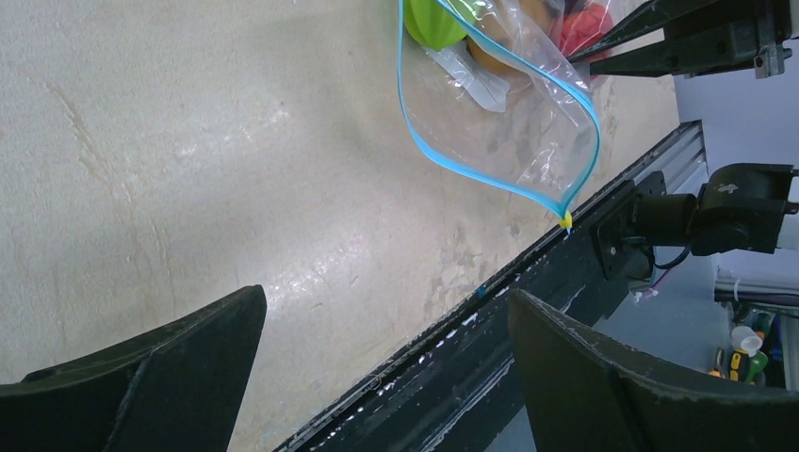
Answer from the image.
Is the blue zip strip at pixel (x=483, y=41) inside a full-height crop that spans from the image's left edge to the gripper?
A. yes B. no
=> B
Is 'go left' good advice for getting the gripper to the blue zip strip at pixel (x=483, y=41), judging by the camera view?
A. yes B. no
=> B
